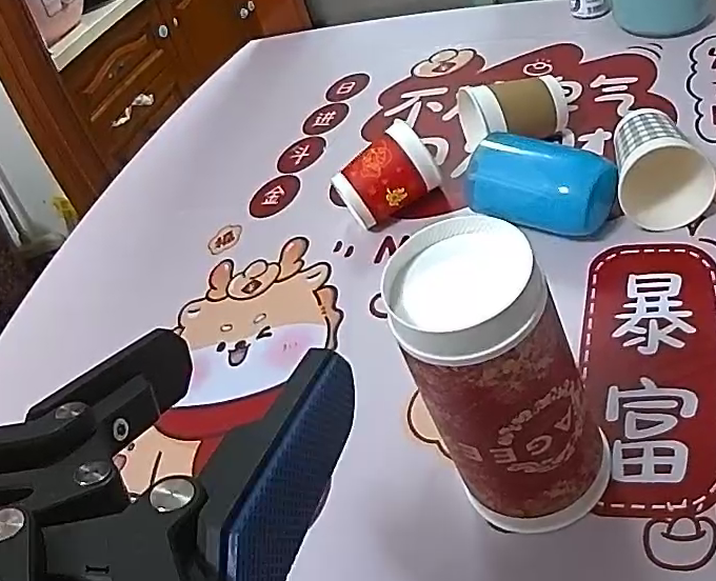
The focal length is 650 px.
Find the depth of the surface at column 576, row 491. [mm] -> 320 mm
Is the surface at column 346, row 63 nearer to the point the photo was taken from than the surface at column 156, row 503? -> No
What is the depth value of the surface at column 614, row 563 (mm)? -> 310 mm
What depth does the camera see the surface at column 35, row 166 at (mm)? -> 1579 mm
